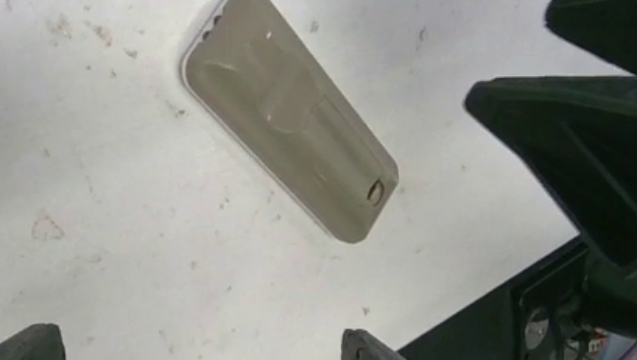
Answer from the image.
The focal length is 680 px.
(1) Assess if the point at (346, 91) is at a larger distance from the camera than the point at (225, 175).
Solution: Yes.
(2) Assess if the point at (503, 175) is at a larger distance from the camera than the point at (363, 130).
Solution: Yes.
(3) Assess if the point at (329, 156) is at a larger distance from the camera than the point at (407, 292).
Solution: No.
(4) In this image, is the point at (278, 114) over 180 millimetres away from the camera?
Solution: Yes.
(5) Distance from the point at (329, 156) to the point at (407, 292)? Give it in millimetres. A rough figure will do. Don't use digits.
Solution: One hundred twenty-nine millimetres.
